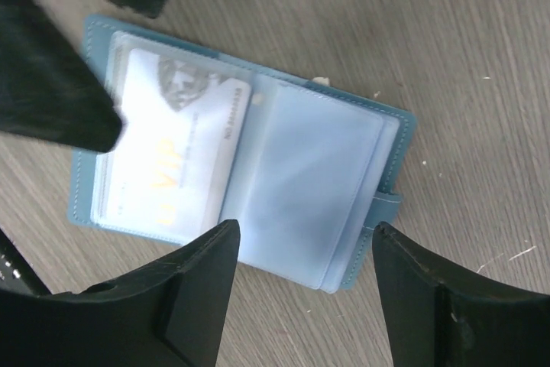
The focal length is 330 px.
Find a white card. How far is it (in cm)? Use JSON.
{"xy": [162, 175], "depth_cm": 16.2}
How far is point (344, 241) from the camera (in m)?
0.164
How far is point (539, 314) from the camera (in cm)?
4.5
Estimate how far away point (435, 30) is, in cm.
15.6
